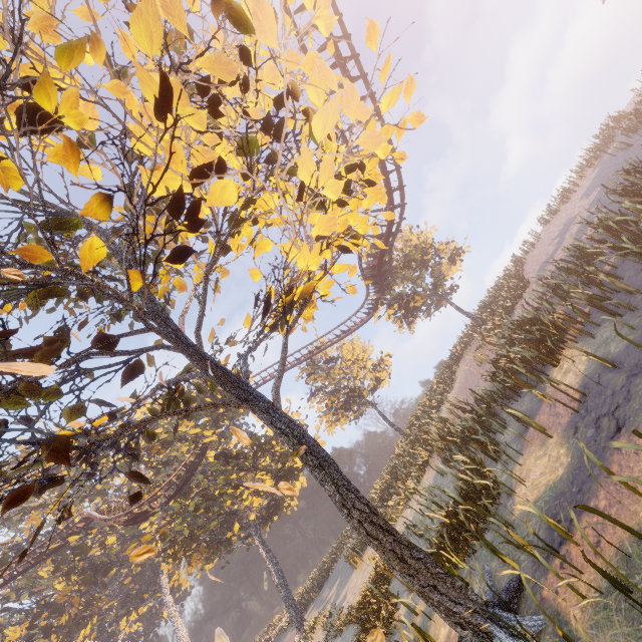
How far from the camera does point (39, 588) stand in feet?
96.6

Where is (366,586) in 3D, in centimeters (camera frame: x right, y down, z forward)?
(203, 1182, 1430)

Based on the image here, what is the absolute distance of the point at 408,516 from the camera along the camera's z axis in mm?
16172

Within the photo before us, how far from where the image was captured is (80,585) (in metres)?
30.4

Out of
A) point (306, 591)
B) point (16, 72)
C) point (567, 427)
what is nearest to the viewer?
point (16, 72)

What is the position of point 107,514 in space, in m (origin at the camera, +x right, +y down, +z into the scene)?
(-17.56, 15.90, 26.44)

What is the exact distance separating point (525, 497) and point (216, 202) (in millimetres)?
8323

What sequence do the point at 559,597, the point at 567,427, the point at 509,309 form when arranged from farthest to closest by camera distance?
the point at 509,309 > the point at 567,427 > the point at 559,597

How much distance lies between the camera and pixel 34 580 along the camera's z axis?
1383 inches

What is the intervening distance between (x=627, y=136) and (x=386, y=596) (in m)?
28.6

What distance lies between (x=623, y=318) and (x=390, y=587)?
38.7 feet

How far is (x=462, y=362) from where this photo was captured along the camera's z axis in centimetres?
2764

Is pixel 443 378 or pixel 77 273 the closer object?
pixel 77 273

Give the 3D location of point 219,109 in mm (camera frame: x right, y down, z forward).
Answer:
(-1207, -2503, 3805)

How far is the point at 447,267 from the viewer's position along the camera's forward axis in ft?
80.1

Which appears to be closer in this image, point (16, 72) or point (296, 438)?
point (16, 72)

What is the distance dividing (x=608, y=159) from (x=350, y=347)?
2666cm

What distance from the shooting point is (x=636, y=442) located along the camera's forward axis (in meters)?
4.88

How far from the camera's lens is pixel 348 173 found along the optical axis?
4.68 m

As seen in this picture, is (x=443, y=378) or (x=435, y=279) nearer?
(x=435, y=279)

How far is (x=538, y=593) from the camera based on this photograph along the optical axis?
4875 mm

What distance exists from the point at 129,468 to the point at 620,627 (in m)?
10.9

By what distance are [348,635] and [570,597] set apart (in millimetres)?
12796
